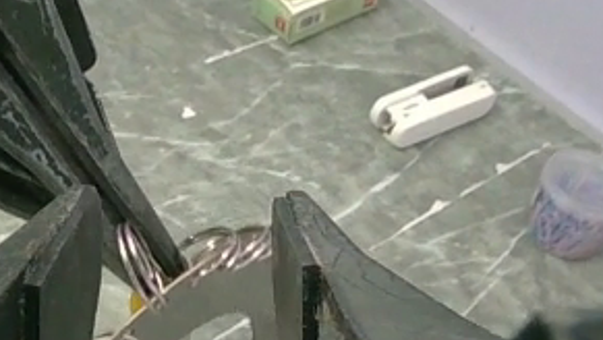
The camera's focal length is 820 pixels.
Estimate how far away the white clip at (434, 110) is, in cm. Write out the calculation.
True span ≈ 4.4 cm
Opposite edges: (423, 80), (442, 131)
Span in the image = sqrt((442 - 423)^2 + (131 - 80)^2) = 54 px
Distance = focal length * true span / span in the image = 820 * 4.4 / 54 = 66.8 cm
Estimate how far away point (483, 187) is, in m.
0.623
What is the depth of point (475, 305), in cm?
54.5
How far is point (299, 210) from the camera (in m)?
0.127
